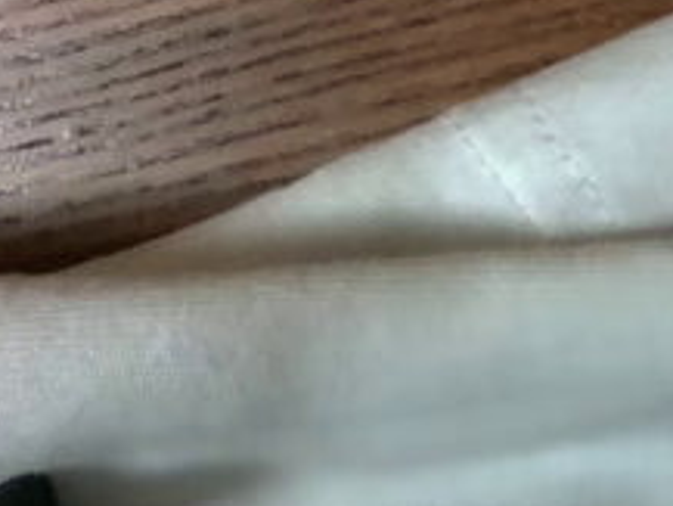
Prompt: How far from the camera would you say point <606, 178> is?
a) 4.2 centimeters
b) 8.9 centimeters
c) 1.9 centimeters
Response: b

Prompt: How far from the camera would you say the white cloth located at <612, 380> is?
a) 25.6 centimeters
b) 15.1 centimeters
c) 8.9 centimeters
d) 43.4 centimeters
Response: c

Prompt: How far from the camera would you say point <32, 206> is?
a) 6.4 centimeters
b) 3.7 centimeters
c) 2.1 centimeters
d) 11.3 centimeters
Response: d

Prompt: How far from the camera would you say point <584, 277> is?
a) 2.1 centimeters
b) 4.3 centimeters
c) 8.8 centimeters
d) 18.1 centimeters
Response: c

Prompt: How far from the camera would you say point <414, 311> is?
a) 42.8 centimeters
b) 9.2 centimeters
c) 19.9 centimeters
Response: b

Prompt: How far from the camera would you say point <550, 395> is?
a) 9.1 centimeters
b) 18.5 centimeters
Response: a

